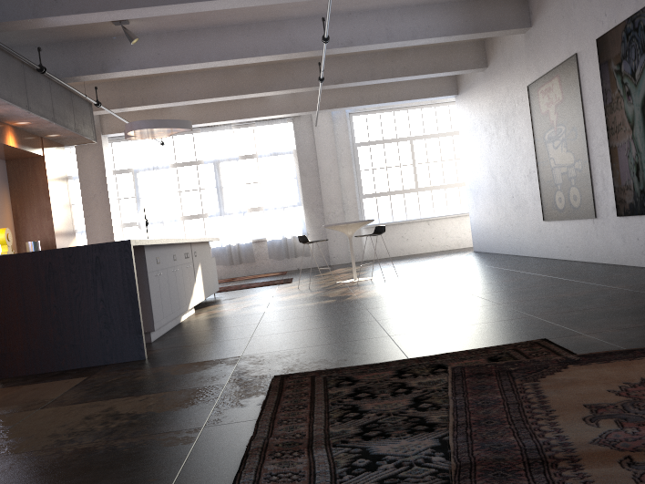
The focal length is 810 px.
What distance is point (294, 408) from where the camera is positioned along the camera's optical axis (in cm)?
379

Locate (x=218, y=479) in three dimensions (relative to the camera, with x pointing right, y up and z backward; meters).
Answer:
(-0.37, -0.84, -2.88)

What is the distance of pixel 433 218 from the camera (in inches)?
805

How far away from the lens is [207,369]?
5.52 m

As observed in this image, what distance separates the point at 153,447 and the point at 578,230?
852 cm

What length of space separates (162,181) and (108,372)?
47.7ft

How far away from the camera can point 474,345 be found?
5.02 metres

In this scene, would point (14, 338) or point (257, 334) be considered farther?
point (257, 334)

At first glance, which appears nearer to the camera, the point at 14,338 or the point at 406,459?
the point at 406,459

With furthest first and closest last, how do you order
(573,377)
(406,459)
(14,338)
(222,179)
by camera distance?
(222,179) > (14,338) > (573,377) > (406,459)

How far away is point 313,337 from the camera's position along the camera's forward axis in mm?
6471

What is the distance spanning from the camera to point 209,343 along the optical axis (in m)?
7.03

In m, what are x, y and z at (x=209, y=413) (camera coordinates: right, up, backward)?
(-0.56, -0.85, -4.05)

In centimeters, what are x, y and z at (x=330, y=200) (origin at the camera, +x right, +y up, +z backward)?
(20, 104, -2013)

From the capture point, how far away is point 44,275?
649 centimetres

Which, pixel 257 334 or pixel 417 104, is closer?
pixel 257 334

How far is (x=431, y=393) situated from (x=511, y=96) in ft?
34.3

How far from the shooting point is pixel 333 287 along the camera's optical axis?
1200cm

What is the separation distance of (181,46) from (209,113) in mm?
5749

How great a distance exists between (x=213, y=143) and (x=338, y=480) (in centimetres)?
1809

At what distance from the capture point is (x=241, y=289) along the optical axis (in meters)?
14.5

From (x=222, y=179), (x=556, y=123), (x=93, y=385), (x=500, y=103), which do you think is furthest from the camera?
(x=222, y=179)

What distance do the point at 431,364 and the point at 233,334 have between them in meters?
3.32
